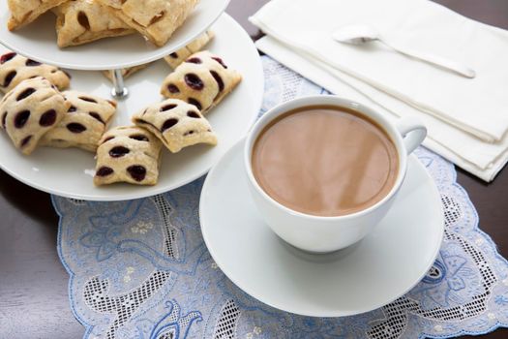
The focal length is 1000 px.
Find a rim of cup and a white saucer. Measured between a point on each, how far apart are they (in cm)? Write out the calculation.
Rim of cup: at (339, 105), depth ≈ 62.6 cm
White saucer: at (329, 271), depth ≈ 60.6 cm
Offset in the image plane ≈ 10.2 cm
Depth offset = 62.6 − 60.6 = 2.0 cm
Straight-line distance = √(offset in the image plane² + depth offset²) = √(10.2² + 2.0²) = 10.4 cm
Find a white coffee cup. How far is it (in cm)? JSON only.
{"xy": [331, 226], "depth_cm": 57.0}
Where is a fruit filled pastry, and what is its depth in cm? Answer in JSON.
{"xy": [176, 124], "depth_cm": 67.3}
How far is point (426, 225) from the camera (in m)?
0.62
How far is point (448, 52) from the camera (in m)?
0.77
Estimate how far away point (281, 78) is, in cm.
77.2
